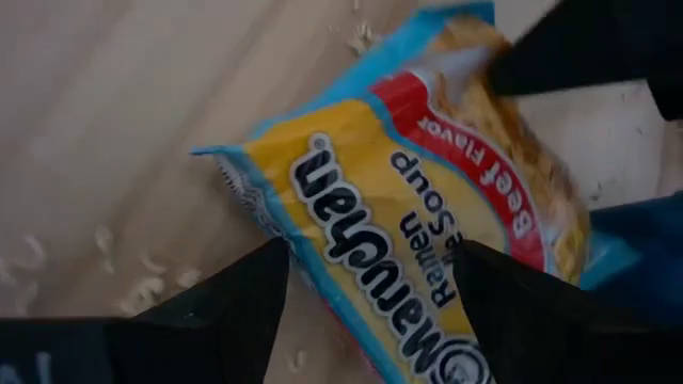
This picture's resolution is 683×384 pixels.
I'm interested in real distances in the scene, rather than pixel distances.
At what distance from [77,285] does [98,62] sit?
64 millimetres

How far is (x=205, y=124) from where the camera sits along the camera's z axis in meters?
0.113

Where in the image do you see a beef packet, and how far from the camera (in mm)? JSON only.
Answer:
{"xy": [427, 204], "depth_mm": 99}

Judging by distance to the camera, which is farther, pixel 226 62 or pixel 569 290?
pixel 226 62

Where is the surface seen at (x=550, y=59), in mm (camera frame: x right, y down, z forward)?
(66, -44, 109)

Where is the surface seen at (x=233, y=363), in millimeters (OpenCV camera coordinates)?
(-21, 32, 65)

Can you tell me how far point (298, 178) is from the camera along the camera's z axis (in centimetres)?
9.1

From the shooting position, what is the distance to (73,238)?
9.3 cm

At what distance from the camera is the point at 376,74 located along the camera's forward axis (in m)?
0.103

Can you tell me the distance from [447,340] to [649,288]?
120mm

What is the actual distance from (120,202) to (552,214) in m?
0.143

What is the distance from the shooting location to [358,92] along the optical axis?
0.097 m

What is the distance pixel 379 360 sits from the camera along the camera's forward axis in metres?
0.104

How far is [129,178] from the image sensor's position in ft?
0.330

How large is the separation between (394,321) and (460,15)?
105 millimetres

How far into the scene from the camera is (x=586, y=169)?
0.228 m

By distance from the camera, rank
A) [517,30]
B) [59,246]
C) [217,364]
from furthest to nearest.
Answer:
[517,30]
[59,246]
[217,364]
